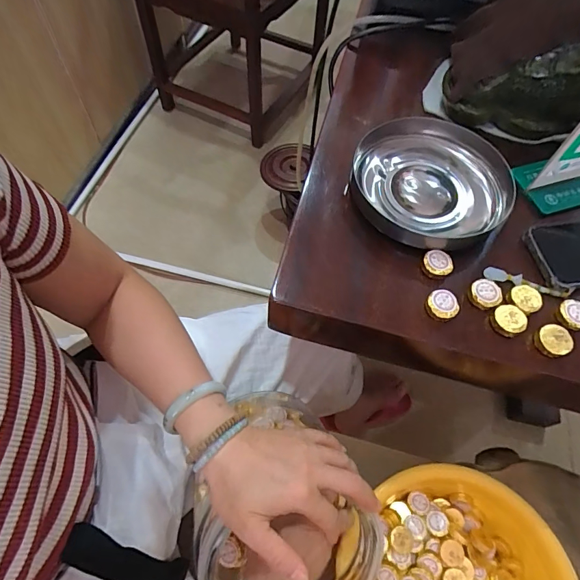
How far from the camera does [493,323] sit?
390 mm

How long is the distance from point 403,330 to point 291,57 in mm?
1671

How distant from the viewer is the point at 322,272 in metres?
0.411

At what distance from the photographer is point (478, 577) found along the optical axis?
0.500m

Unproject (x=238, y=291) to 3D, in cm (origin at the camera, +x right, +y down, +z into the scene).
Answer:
(-15.9, 0.5, 119.5)

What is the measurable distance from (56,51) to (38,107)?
0.511 ft

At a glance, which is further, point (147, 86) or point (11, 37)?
point (147, 86)

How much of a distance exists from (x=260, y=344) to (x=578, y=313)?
1.264ft

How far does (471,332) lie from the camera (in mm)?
389

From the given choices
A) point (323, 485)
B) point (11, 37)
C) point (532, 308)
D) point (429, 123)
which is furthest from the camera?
point (11, 37)

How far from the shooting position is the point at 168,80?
1389 mm

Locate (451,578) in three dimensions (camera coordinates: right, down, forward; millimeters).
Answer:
(202, 361, 487)

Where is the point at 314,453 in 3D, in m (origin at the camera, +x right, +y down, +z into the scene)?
(0.022, 0.149, 0.353)

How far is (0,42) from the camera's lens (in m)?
0.878

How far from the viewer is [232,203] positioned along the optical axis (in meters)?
1.377

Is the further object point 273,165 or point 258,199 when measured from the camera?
point 258,199

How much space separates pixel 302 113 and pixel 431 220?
109.1cm

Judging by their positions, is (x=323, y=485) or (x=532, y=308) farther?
(x=532, y=308)

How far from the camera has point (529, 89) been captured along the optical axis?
1.579 ft

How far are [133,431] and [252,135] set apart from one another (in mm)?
1278

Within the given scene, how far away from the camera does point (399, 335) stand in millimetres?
384

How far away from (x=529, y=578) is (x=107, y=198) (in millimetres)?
1404

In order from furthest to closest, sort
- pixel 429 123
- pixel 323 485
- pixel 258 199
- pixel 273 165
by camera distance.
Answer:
pixel 258 199
pixel 273 165
pixel 429 123
pixel 323 485
